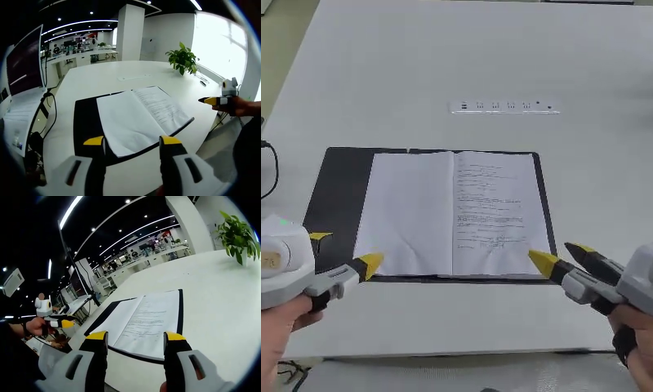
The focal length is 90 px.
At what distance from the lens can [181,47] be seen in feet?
2.470

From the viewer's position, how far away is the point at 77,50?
2.661m

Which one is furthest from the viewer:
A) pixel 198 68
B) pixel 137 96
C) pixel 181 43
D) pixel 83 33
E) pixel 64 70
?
pixel 83 33

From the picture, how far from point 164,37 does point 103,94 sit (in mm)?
3124

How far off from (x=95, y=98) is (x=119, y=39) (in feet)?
9.685

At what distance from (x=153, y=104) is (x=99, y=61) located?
184.06 inches

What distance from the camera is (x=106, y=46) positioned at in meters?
4.691

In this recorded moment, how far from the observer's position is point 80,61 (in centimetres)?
181.9

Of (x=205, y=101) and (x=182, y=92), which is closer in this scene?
(x=205, y=101)

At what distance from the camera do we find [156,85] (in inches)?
21.92

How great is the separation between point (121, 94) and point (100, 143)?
35.7 cm

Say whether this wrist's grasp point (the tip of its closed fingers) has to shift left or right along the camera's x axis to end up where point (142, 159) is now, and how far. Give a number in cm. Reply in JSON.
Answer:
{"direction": "right", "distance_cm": 2.6}

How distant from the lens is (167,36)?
2.238 m

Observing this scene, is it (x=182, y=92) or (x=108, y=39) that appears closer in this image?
(x=182, y=92)

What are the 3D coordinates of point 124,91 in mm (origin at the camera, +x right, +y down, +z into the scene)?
(-34, -33, 449)

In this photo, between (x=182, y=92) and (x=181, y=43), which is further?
(x=181, y=43)

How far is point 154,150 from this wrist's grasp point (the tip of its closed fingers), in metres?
0.154

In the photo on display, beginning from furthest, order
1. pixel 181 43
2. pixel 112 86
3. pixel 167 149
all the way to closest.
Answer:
pixel 181 43, pixel 112 86, pixel 167 149

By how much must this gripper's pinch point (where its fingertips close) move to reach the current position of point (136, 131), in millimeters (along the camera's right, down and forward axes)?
(14, 50, 148)

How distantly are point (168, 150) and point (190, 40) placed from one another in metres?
2.907

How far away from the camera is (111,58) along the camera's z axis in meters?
4.502

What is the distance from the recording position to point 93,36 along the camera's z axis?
5236 mm

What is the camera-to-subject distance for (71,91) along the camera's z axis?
0.427m

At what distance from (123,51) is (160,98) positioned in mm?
2690

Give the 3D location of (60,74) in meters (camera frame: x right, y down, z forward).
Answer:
(-2.533, -0.826, 2.213)

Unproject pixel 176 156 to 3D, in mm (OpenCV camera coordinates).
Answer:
(41, 53, 56)

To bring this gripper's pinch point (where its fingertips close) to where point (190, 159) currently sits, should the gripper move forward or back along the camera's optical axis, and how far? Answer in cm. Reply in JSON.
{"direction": "back", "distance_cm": 7.0}
